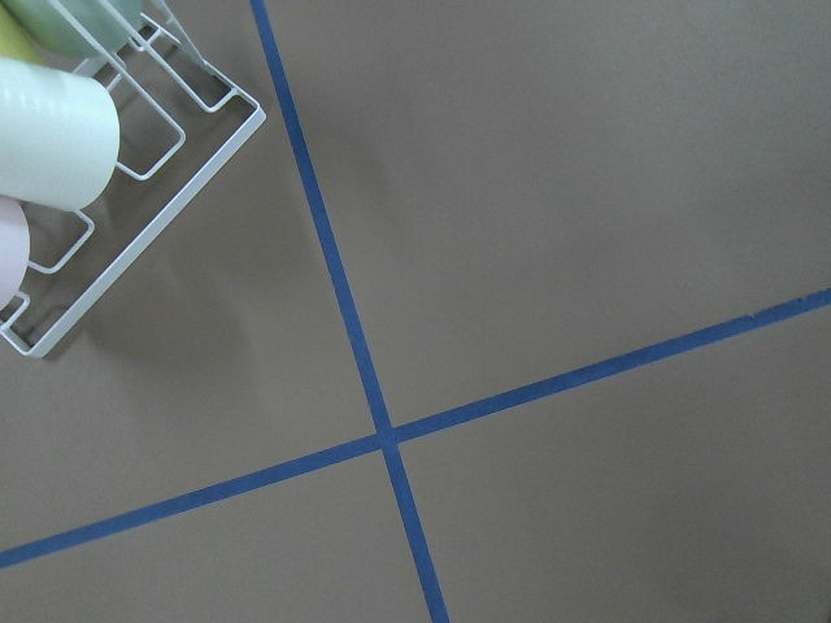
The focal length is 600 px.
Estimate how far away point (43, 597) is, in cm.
34.0
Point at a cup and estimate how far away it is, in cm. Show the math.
Location: (59, 117)
Opposite edges: (59, 72), (59, 208)
Span in pixels = 208 - 72 = 136 px
Actual span ≈ 5.8 cm
Distance = focal length × actual span / span in pixels = 600 × 5.8 / 136 = 25.6 cm
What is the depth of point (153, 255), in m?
0.36
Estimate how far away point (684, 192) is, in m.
0.40
